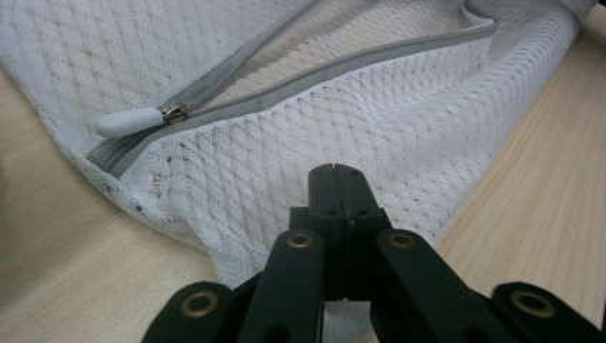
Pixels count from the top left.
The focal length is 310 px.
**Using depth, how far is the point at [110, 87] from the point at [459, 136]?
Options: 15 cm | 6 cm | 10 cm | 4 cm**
15 cm

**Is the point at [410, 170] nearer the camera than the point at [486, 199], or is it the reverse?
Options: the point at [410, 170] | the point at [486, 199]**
the point at [410, 170]

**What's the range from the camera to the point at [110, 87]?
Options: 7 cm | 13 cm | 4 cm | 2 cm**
13 cm

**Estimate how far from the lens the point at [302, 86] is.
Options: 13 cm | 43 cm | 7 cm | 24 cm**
13 cm

